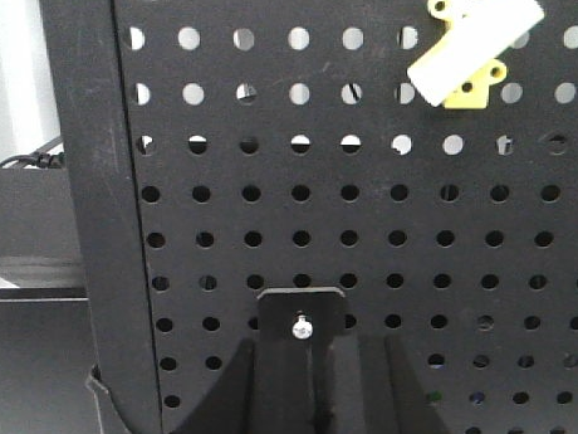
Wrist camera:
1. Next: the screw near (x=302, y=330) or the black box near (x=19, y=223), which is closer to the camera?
The screw
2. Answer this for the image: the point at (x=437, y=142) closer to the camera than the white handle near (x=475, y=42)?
No
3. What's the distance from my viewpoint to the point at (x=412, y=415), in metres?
0.09m
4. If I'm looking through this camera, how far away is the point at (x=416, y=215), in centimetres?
20cm
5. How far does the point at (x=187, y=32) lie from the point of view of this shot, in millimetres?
179mm
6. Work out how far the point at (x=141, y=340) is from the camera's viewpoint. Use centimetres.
22cm
